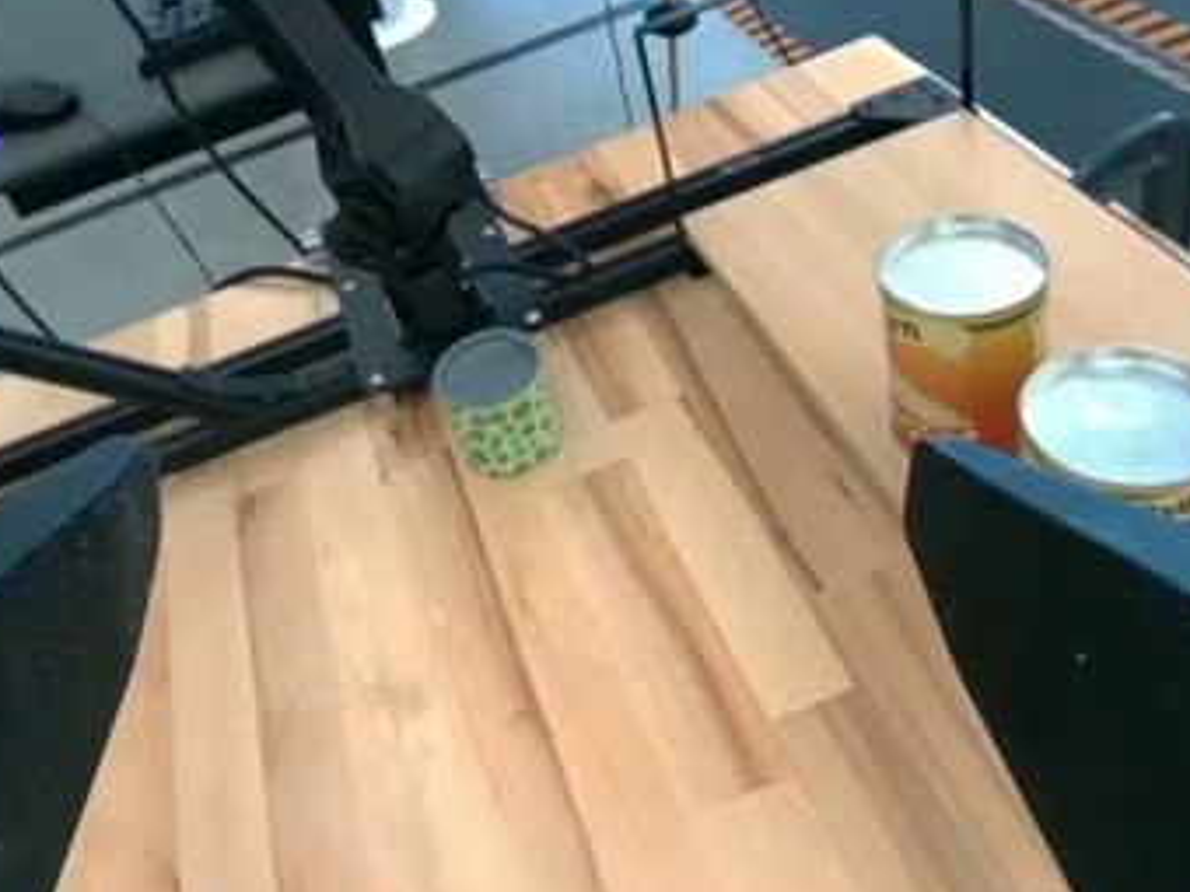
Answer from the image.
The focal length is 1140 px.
Compared to the green dotted can @ (502, 418), does the carried can @ (1125, 411) lie to the left or the right in this wrist-camera image?
Right

For grasp planning: is the width of the green dotted can @ (502, 418) more than 4 centimeters? True or false?
True

Imagine the robot picked up the green dotted can @ (502, 418) and placed it at the carried can @ (1125, 411). Would it have moved the object closer to the camera or farther from the camera?
Closer

